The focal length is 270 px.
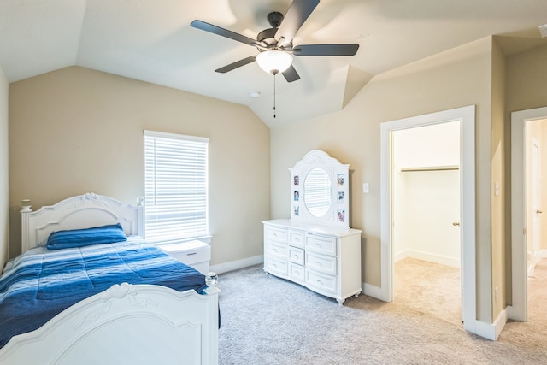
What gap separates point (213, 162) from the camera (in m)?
4.15

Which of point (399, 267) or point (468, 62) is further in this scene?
point (399, 267)

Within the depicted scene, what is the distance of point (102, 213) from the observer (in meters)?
3.11

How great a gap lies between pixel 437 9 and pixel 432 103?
0.99 meters

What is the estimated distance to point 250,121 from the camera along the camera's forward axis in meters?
4.60

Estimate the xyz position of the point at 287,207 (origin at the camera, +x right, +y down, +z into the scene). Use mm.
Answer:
(233, 409, 4480)

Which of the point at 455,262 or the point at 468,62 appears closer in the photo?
the point at 468,62

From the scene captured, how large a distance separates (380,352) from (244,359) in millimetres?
1097

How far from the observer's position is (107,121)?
3260 millimetres

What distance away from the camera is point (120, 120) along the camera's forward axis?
3.35 m

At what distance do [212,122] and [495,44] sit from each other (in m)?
3.40

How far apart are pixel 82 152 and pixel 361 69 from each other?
3.32 m

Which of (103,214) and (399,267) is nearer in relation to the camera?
(103,214)

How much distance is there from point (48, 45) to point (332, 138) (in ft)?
10.3

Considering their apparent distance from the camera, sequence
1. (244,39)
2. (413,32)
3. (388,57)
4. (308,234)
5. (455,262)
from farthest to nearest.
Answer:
(455,262) > (308,234) > (388,57) > (413,32) > (244,39)

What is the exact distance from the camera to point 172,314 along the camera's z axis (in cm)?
165

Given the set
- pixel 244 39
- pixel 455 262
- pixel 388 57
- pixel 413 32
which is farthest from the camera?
pixel 455 262

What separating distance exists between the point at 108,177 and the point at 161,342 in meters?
2.34

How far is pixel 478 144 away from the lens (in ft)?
8.08

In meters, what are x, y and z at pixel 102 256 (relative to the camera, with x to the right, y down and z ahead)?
(-1.42, 0.62, 2.25)

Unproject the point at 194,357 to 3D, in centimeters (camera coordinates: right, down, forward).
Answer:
(-50, 110, 171)

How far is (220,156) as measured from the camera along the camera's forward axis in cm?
423

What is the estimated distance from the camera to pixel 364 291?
11.0 ft
